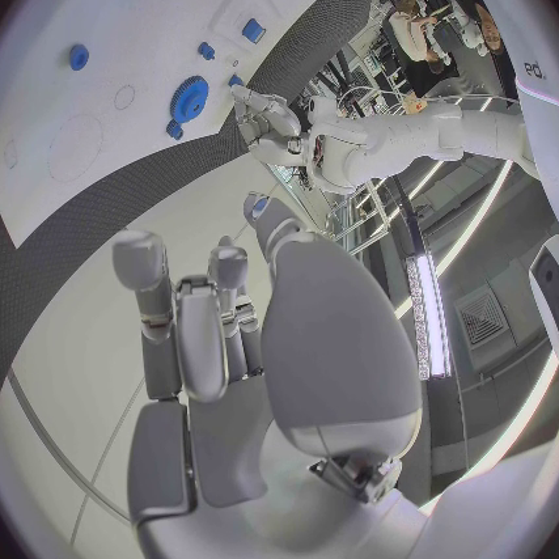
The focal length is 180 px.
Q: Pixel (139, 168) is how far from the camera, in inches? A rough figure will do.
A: 8 in
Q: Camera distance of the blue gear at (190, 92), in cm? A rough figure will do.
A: 16 cm
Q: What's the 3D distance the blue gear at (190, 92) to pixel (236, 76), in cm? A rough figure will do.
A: 10 cm
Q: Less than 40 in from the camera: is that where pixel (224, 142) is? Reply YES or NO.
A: YES
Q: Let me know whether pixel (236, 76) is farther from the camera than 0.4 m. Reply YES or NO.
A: NO
